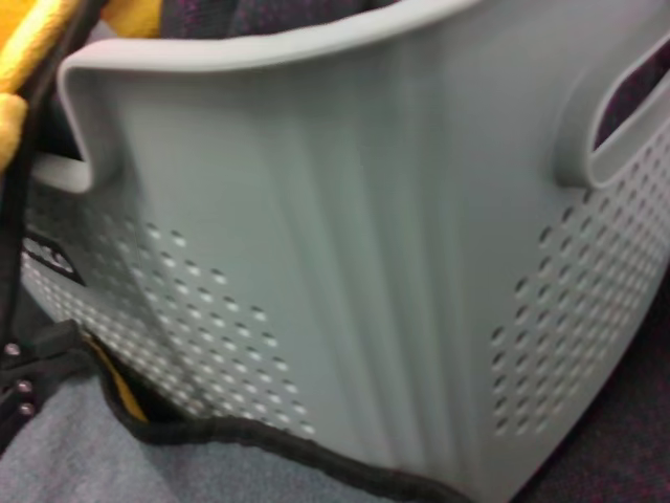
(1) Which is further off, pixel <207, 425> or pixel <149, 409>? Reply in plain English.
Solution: Between pixel <207, 425> and pixel <149, 409>, the object deeper in the scene is pixel <149, 409>.
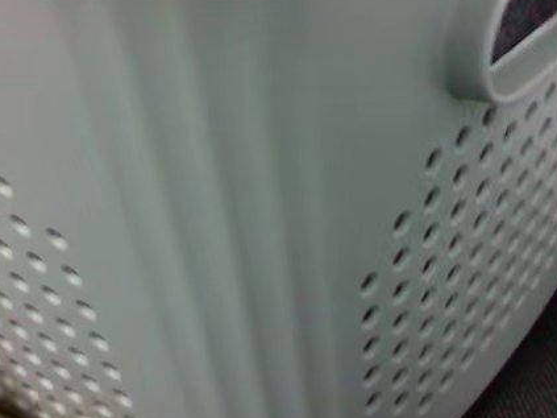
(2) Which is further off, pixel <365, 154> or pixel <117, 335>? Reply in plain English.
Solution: Between pixel <365, 154> and pixel <117, 335>, the object deeper in the scene is pixel <117, 335>.
